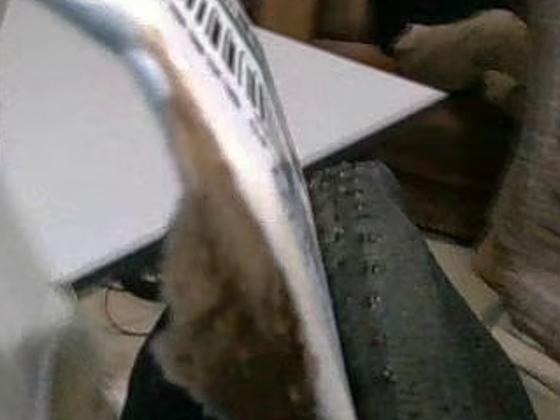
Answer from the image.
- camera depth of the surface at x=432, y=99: 74.7 centimetres
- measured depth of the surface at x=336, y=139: 62.5 centimetres
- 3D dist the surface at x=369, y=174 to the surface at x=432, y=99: 68.8 centimetres
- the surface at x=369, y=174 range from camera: 8.4 centimetres
